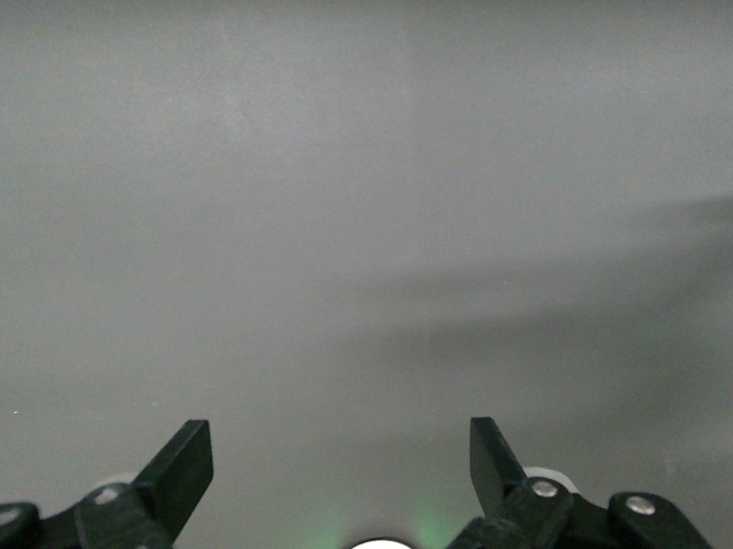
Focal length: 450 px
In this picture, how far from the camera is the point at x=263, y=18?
Depth: 19.9 inches.

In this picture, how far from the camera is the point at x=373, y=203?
Depth: 22.0 inches.

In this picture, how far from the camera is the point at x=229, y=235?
Depth: 22.1 inches.

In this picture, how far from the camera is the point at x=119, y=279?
Depth: 22.5 inches.

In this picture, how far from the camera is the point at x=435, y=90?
Depth: 20.9 inches.

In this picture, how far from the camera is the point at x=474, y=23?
Depth: 20.3 inches.

